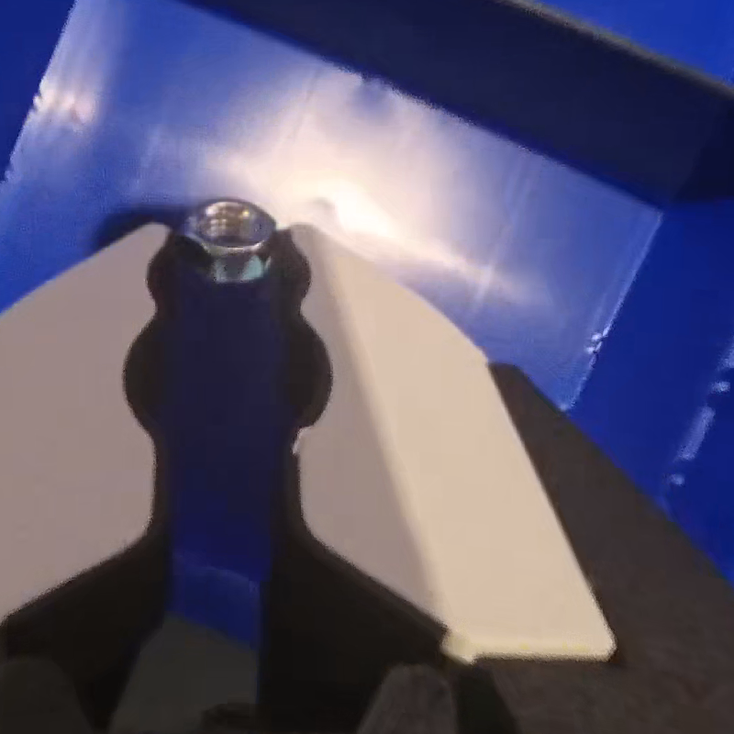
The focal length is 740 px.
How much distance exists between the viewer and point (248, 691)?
9.54 inches

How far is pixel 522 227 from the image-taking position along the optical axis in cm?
22.7

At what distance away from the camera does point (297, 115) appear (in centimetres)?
21.2

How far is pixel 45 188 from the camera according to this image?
20.5 centimetres

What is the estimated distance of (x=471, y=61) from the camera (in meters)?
0.178
